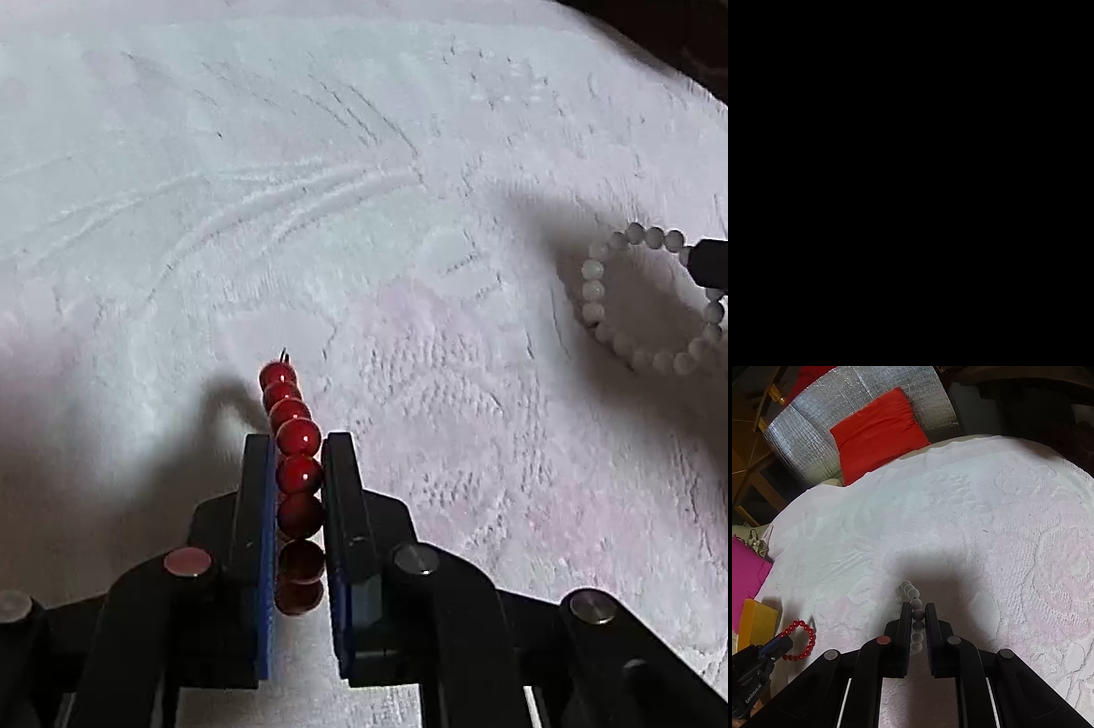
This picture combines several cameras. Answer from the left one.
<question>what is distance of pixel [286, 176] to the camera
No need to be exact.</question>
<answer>Roughly 24 centimeters</answer>
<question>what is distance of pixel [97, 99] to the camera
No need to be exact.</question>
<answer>Roughly 26 centimeters</answer>
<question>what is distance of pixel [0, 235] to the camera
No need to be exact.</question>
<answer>Roughly 20 centimeters</answer>
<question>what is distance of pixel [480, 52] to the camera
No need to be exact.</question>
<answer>Roughly 37 centimeters</answer>
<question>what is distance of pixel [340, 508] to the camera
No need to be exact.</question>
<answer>Roughly 10 centimeters</answer>
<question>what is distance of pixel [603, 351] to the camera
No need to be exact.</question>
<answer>Roughly 22 centimeters</answer>
